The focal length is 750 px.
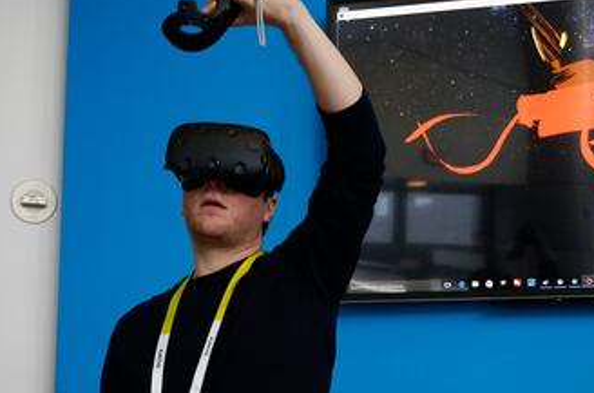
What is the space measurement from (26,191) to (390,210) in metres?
1.37

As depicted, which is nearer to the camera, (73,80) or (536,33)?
(536,33)

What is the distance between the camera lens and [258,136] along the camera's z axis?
129 centimetres

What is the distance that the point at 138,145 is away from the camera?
8.69 ft

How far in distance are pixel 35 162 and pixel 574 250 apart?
75.9 inches

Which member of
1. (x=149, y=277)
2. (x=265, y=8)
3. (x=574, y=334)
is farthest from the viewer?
(x=149, y=277)

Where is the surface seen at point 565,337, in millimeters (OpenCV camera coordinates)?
(776, 406, 2073)

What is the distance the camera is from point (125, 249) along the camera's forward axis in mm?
2577

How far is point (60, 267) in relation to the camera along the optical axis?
2663 millimetres

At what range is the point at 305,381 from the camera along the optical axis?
3.93 ft

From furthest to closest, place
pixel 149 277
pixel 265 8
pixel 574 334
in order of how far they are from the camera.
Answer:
pixel 149 277 → pixel 574 334 → pixel 265 8

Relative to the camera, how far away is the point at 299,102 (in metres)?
2.49

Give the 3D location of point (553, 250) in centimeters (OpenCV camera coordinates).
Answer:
(73, 15, 206)

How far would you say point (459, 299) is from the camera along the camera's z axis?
2124 millimetres

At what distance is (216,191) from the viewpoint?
4.24 ft

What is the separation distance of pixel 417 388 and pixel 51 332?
1.34 m

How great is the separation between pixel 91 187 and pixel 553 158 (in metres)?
1.53

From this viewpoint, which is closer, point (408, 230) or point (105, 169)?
point (408, 230)

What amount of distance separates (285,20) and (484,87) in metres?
1.23

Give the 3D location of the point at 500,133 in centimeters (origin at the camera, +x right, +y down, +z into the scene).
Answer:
(60, -19, 218)

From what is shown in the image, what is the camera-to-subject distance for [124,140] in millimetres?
2666

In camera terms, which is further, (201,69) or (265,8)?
(201,69)

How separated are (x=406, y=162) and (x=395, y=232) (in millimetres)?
217
